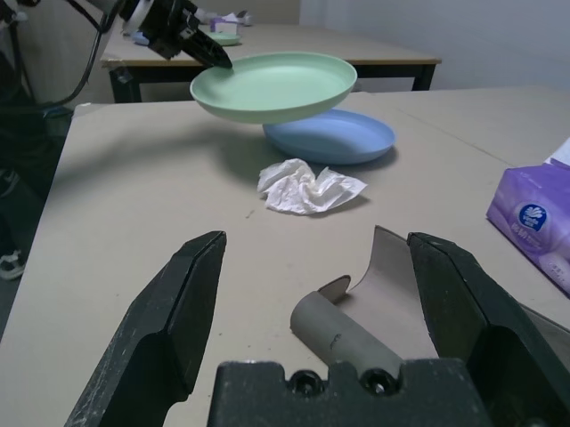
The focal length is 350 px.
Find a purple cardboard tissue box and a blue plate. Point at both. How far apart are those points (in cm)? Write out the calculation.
Purple cardboard tissue box: pixel (529, 209), depth ≈ 30.3 cm
Blue plate: pixel (337, 137), depth ≈ 51.9 cm
Difference across the image ≈ 17.2 cm
Depth difference = 51.9 - 30.3 = 21.6 cm
Straight-line distance = √(difference across the image² + depth difference²) = √(17.2² + 21.6²) = 27.6 cm
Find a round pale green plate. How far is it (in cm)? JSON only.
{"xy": [286, 86], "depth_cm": 43.7}
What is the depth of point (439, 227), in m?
0.346
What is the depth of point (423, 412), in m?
0.054
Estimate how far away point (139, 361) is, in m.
0.072
